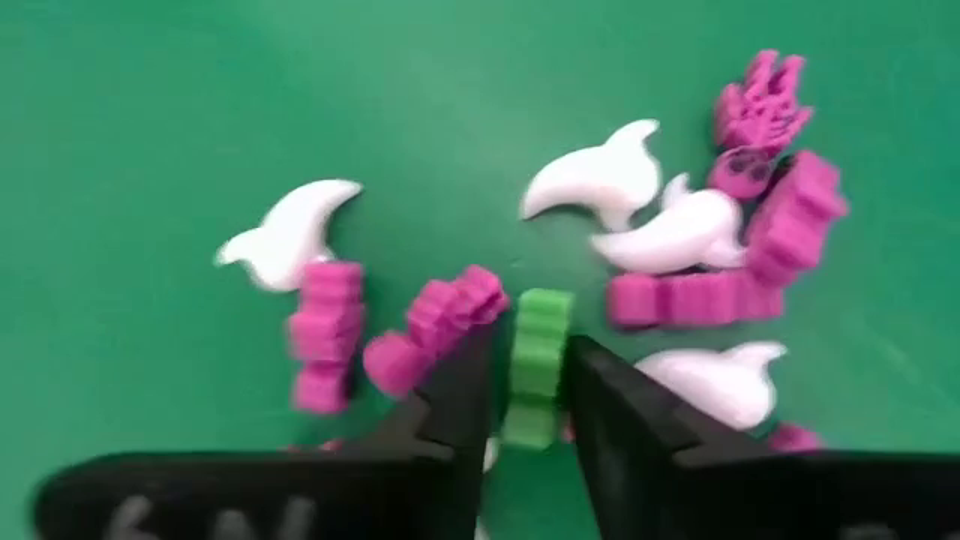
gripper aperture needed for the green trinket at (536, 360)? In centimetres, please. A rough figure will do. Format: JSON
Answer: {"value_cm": 1}
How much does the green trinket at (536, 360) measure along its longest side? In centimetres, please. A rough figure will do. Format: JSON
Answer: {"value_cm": 3}
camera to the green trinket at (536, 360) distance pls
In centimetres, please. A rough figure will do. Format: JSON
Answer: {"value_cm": 10}
